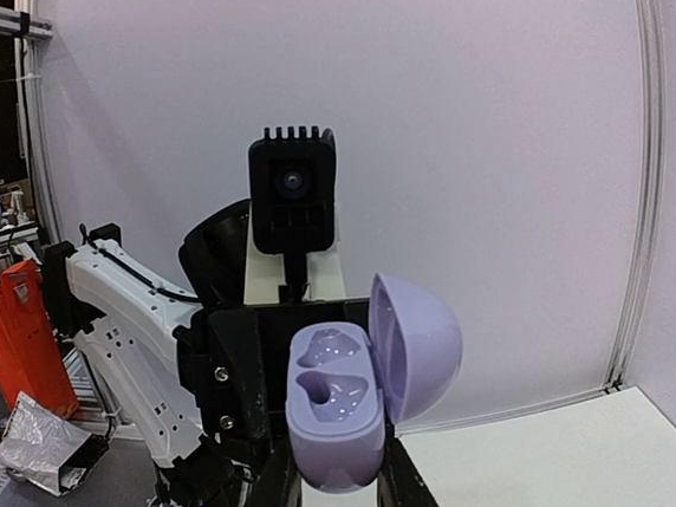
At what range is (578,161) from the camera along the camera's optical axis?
56.2 cm

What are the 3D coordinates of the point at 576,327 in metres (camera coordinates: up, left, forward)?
(-0.142, -0.450, 0.664)

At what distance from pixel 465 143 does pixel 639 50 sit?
0.392 meters

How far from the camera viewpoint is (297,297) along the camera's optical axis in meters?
0.185

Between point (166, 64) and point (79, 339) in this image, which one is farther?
point (166, 64)

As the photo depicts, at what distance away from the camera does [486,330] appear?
0.653 meters

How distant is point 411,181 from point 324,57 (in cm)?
21.5

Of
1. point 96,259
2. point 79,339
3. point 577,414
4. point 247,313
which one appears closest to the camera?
point 247,313

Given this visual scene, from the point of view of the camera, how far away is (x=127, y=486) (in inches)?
20.62

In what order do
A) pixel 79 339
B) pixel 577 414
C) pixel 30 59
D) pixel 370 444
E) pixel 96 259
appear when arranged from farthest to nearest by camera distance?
pixel 577 414 > pixel 30 59 > pixel 79 339 > pixel 96 259 > pixel 370 444

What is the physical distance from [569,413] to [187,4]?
0.916m

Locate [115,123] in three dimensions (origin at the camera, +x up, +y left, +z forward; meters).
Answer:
(0.195, 0.335, 0.522)

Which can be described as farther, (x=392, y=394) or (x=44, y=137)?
(x=44, y=137)

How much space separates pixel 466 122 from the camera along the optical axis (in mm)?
541

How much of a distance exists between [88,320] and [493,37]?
649mm

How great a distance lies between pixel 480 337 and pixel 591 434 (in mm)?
273

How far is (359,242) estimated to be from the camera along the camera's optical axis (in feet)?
1.950

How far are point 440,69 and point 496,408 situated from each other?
0.621 m

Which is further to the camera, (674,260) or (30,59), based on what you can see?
(674,260)

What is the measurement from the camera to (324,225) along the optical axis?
0.173 metres

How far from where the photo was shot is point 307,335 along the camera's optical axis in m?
0.101

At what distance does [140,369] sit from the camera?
1.381ft

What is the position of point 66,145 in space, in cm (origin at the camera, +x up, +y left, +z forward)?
(17.1, 43.3, 52.8)
